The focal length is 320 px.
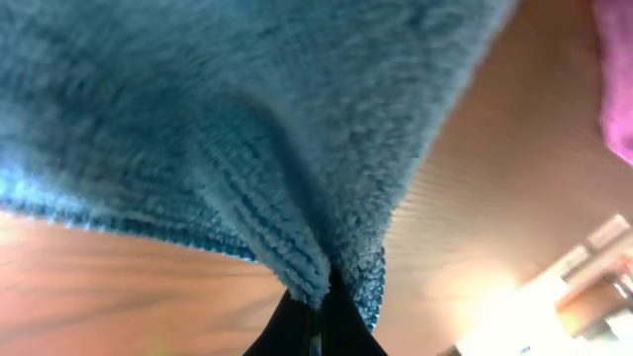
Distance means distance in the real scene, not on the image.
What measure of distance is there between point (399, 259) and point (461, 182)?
0.238ft

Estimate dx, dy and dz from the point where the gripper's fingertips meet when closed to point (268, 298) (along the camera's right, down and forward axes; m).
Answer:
(-0.026, 0.037, 0.094)

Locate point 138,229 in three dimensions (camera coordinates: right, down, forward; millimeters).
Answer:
(-62, 19, 113)

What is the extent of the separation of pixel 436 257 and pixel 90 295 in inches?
9.08

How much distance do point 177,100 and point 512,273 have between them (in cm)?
46.6

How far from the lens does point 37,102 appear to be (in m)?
0.079

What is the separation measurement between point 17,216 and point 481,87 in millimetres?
177

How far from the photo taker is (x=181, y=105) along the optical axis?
0.094 meters

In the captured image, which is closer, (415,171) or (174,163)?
(174,163)

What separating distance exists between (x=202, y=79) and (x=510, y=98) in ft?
0.480

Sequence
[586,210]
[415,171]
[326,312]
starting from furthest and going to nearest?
[586,210] → [415,171] → [326,312]

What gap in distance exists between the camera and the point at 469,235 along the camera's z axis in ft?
0.849

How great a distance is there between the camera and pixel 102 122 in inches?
3.45

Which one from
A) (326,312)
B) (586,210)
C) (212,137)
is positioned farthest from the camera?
(586,210)

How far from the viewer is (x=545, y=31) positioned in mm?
137

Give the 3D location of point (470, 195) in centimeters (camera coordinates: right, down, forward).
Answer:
(10.4, 1.2, 21.1)

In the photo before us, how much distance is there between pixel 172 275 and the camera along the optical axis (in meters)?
0.139

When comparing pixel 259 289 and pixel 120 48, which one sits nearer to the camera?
pixel 120 48

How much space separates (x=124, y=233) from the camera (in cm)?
11.3

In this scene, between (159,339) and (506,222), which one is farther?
(506,222)

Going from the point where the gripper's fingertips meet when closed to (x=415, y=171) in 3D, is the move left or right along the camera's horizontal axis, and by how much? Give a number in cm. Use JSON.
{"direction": "right", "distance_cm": 5.3}

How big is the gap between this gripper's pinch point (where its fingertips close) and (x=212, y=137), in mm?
58

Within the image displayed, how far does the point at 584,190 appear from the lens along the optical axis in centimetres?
30.8

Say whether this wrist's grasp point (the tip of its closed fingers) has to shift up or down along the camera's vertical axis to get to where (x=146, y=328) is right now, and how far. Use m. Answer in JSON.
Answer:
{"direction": "down", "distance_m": 0.040}

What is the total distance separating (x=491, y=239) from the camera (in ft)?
0.948

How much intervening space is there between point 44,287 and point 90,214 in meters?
0.040

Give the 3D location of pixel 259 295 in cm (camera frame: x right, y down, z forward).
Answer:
(-3.1, 6.8, 18.2)
